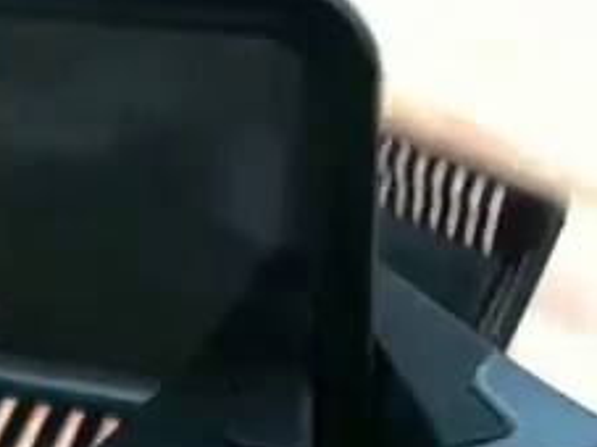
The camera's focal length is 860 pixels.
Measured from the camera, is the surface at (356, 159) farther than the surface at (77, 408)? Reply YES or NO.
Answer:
NO
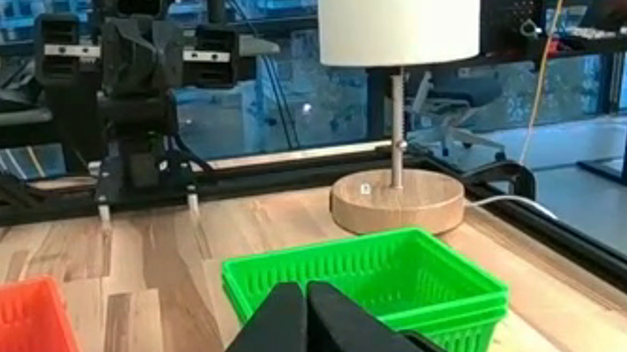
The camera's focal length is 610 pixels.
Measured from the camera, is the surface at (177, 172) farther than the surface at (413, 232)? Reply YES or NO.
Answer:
YES
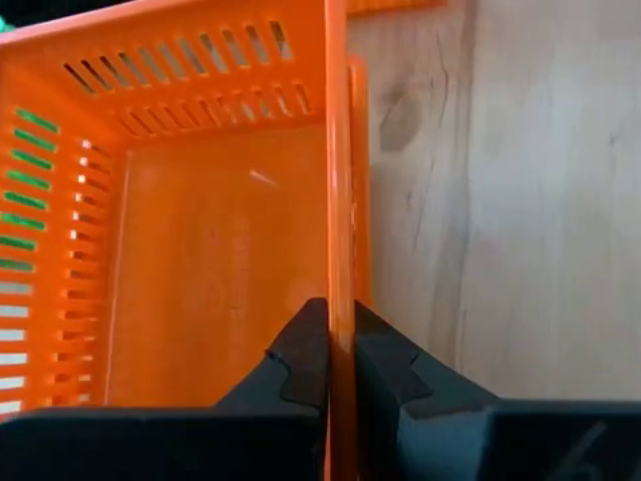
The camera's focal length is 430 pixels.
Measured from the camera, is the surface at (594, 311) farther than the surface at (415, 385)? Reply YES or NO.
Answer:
YES
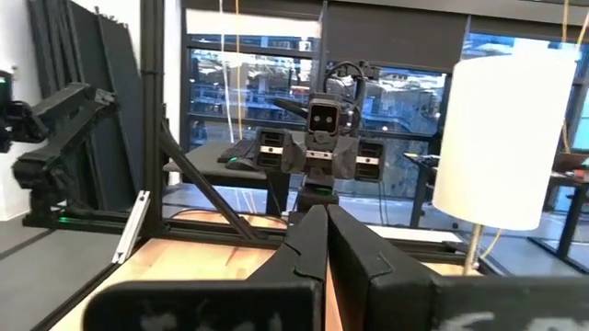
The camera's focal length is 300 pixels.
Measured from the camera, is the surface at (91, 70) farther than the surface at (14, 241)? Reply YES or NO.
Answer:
YES
